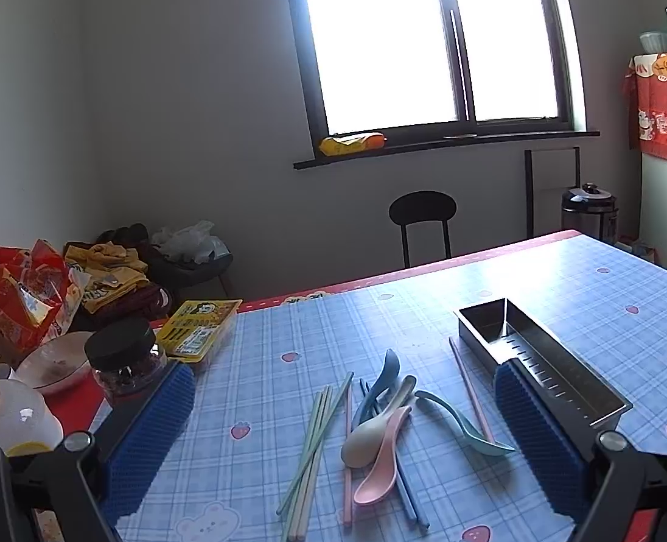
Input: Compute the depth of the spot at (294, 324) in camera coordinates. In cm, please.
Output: Depth: 64.4 centimetres.
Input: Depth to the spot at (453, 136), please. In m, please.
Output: Roughly 1.512 metres.
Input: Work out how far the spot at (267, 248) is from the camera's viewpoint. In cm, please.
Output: About 143.6 centimetres.
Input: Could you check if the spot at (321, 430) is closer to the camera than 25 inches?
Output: yep
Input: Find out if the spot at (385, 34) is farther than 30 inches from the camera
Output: yep
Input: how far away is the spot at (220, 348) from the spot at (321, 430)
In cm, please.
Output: My estimate is 26.4 centimetres.
